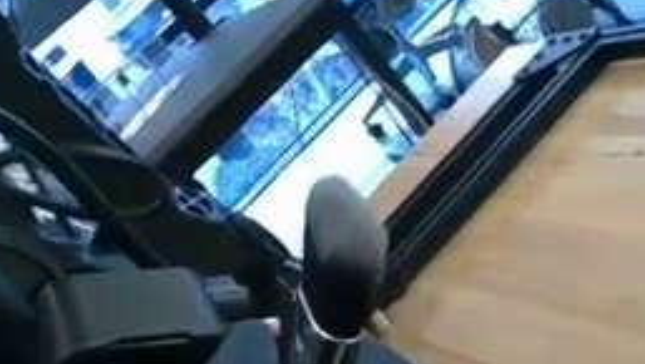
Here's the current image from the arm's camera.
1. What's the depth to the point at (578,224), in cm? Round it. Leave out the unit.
58
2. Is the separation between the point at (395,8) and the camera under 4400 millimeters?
yes
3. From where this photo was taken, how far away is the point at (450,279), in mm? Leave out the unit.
627
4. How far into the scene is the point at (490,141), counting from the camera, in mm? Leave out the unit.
731
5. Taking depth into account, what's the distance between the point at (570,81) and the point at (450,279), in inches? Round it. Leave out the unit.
9
